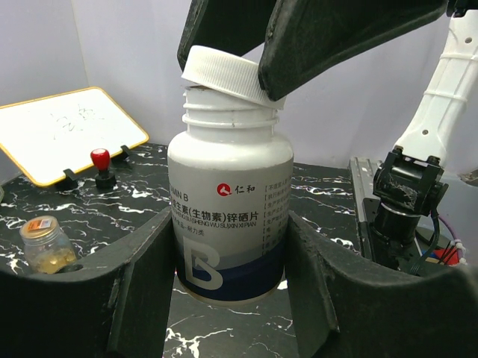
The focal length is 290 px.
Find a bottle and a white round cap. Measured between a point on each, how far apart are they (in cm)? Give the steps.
Bottle: at (229, 163), depth ~ 9.7 cm
White round cap: at (218, 70), depth ~ 9.1 cm
Gap in the image plane ~ 2.9 cm
Depth gap = 9.7 - 9.1 = 0.6 cm
Distance = sqrt(gap in the image plane**2 + depth gap**2) = sqrt(2.9**2 + 0.6**2) = 3.0 cm
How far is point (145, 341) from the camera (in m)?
0.094
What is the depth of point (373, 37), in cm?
10.3
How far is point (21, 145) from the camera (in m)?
0.575
